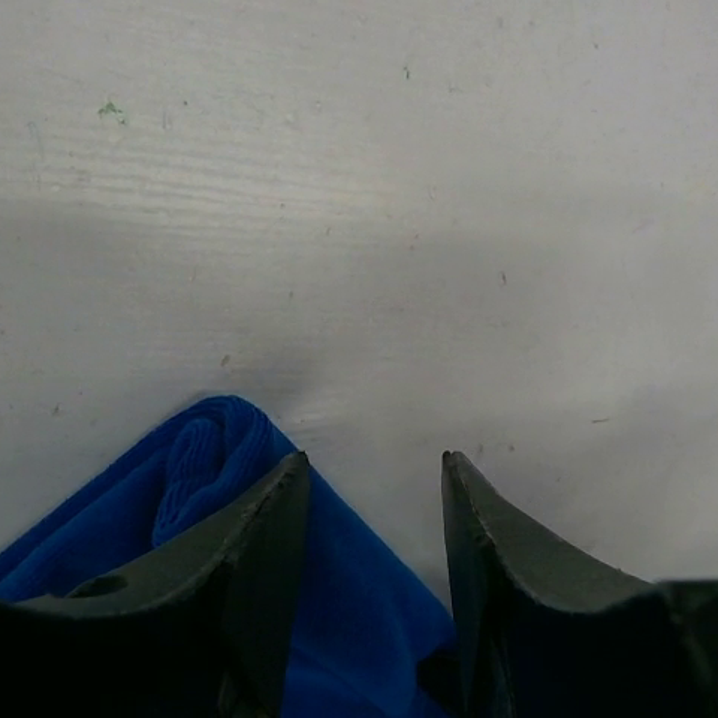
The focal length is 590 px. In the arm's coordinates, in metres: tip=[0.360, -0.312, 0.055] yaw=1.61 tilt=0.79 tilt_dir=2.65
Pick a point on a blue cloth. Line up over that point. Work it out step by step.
Blue cloth: pixel (371, 621)
Going straight down, the gripper lands at: (318, 418)
Offset right in the image ≈ 0.013 m
Offset up in the image ≈ -0.069 m
Image right, in the arm's axes = (cos(yaw), sin(yaw)) = (cos(1.61), sin(1.61)) = (-0.039, 0.999)
Image up, in the arm's axes = (-sin(yaw), cos(yaw)) = (-0.999, -0.039)
Move = offset right × image right + offset up × image up = 0.013 × (-0.039, 0.999) + (-0.069) × (-0.999, -0.039) = (0.068, 0.016) m
Goal = tip + move = (0.360, -0.312) + (0.068, 0.016) = (0.428, -0.296) m
Length of the move = √(0.068² + 0.016²) = 0.070 m
Lined up before the move (within 0.02 m)? 0.070 ≥ 0.02, so no
